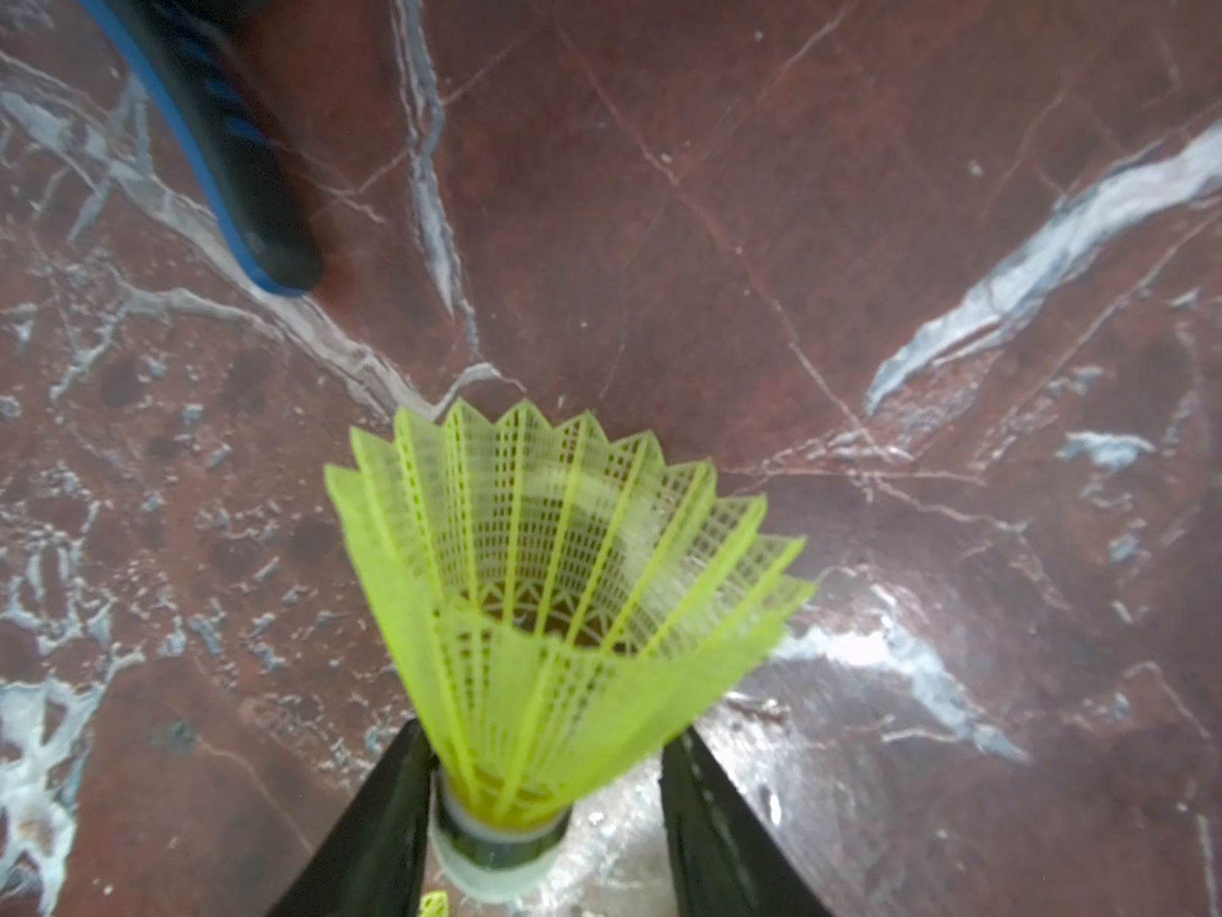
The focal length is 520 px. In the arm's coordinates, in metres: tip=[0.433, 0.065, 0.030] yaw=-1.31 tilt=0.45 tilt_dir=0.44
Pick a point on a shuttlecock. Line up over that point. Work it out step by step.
Shuttlecock: pixel (579, 594)
Where the gripper would land: (552, 706)
Gap right in the image ≈ 0.006 m
Gap up in the image ≈ 0.023 m
Image right, in the arm's axes = (cos(yaw), sin(yaw)) = (cos(-1.31), sin(-1.31)) = (0.258, -0.966)
Image up, in the arm's axes = (-sin(yaw), cos(yaw)) = (0.966, 0.258)
Move = gap right · image right + gap up · image up = 0.006 · (0.258, -0.966) + 0.023 · (0.966, 0.258) = (0.024, 0.000) m
Goal = tip + move = (0.433, 0.065) + (0.024, 0.000) = (0.457, 0.065) m
Distance to move = √(0.024² + 0.000²) = 0.024 m
Lined up before the move (within 0.02 m)? 0.024 ≥ 0.02, so no
